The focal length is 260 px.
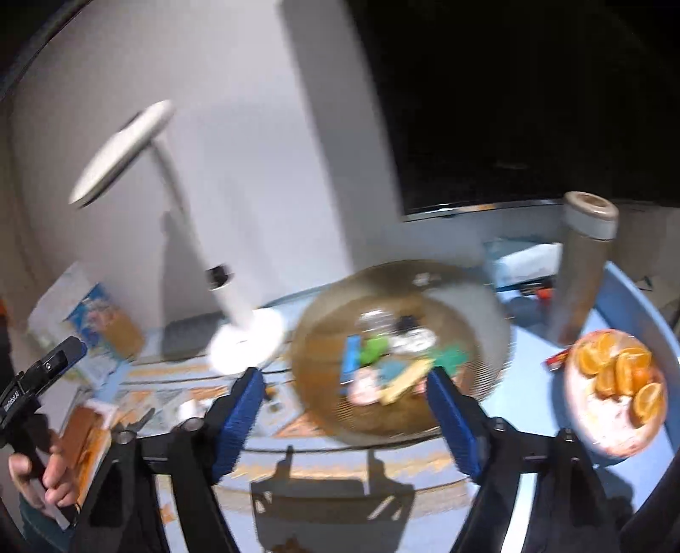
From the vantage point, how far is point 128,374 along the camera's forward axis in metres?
0.477

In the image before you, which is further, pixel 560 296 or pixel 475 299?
pixel 475 299

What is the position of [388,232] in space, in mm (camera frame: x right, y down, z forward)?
(77, -114, 422)

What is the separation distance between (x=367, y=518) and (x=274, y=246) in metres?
0.424

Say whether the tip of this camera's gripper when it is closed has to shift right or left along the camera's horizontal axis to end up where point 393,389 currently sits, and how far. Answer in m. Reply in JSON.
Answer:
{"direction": "right", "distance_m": 0.056}

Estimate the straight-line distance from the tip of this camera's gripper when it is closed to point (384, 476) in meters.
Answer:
0.181

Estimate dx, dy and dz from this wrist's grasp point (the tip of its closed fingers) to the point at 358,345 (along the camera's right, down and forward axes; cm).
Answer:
(2.1, 2.3, 21.9)

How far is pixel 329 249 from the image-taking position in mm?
445

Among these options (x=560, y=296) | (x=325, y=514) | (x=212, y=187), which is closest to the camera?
(x=325, y=514)

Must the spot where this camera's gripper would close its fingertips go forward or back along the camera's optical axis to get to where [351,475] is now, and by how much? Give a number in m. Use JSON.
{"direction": "forward", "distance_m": 0.108}

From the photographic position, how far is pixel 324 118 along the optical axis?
0.310 m

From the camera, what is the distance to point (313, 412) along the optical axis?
0.240 m

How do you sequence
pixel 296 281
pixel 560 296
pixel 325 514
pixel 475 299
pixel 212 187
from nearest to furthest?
pixel 325 514 → pixel 560 296 → pixel 475 299 → pixel 212 187 → pixel 296 281

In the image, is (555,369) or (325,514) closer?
(325,514)

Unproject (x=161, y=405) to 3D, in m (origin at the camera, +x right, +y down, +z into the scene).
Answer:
(-0.338, 0.194, 0.376)

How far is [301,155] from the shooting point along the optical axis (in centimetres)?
34.5

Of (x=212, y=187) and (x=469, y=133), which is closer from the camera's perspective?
(x=469, y=133)

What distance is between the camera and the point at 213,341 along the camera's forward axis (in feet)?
1.497

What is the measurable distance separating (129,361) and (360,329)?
62.1 centimetres

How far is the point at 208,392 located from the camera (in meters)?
0.380

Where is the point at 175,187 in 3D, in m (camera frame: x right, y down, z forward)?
(-0.241, -0.163, 0.295)

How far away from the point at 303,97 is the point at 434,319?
379 millimetres

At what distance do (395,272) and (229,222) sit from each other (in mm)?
293

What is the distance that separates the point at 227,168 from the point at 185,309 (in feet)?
1.144

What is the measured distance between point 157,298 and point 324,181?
479 mm

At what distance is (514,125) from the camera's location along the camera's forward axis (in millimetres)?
206

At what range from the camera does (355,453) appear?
0.843 ft
